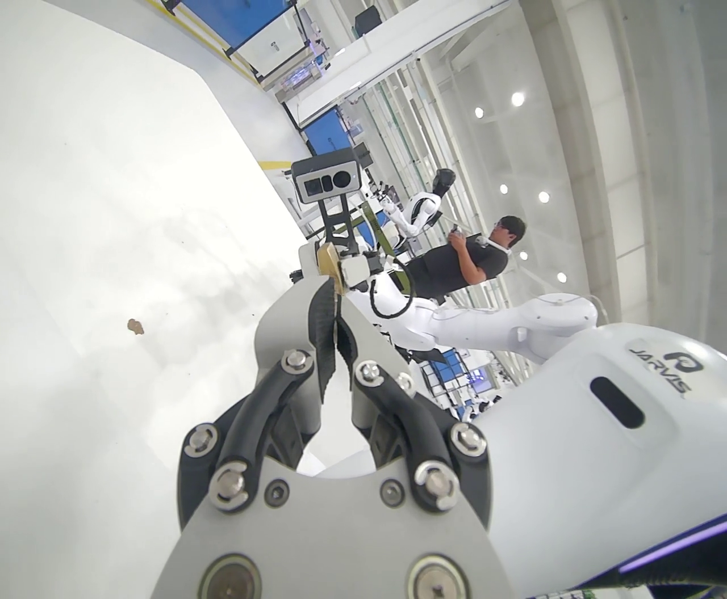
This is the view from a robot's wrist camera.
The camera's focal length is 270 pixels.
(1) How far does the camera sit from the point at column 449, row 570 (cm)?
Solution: 4.7
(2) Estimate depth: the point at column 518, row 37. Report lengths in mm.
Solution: 3127
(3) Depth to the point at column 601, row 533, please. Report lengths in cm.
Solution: 23.2
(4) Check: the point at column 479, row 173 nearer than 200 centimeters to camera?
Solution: No
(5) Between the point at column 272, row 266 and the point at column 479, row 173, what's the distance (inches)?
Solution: 225.0
